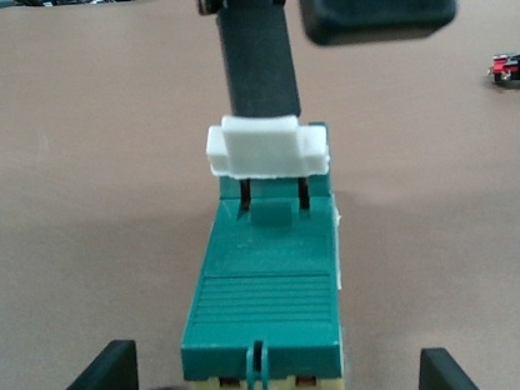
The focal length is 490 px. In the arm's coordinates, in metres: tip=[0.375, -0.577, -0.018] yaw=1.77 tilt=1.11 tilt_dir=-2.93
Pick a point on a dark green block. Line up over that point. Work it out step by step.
Dark green block: at (264, 294)
Going straight down, the gripper lands at: (279, 369)
Error right in the image ≈ -0.002 m
Error up in the image ≈ -0.004 m
Image right, in the arm's axes = (cos(yaw), sin(yaw)) = (cos(1.77), sin(1.77)) = (-0.198, 0.980)
Image up, in the arm's axes = (-sin(yaw), cos(yaw)) = (-0.980, -0.198)
Move = error right × image right + error up × image up = -0.002 × (-0.198, 0.980) + (-0.004) × (-0.980, -0.198) = (0.004, -0.001) m
New position = tip + move = (0.375, -0.577) + (0.004, -0.001) = (0.379, -0.578) m
Distance to move = √(0.004² + (-0.001)²) = 0.004 m
Lined up to begin with (within 0.02 m)? 0.004 < 0.02, so yes
